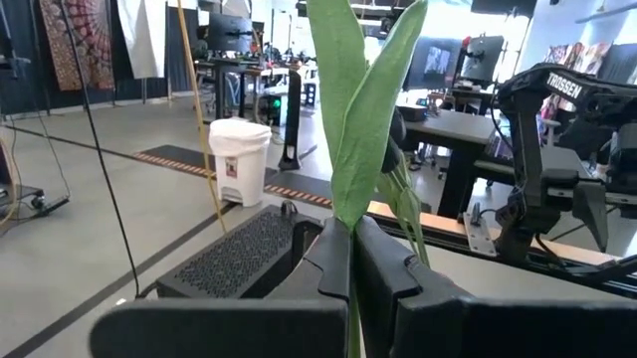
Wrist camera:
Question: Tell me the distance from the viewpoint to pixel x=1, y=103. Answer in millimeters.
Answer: 3289

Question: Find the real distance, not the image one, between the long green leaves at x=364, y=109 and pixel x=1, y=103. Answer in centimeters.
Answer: 466.1

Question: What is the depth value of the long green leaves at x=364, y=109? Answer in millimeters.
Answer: 100

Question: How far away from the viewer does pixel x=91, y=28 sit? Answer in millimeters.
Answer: 4181

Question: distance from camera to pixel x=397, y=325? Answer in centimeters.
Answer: 6.1

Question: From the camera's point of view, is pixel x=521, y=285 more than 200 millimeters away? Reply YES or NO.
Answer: YES.

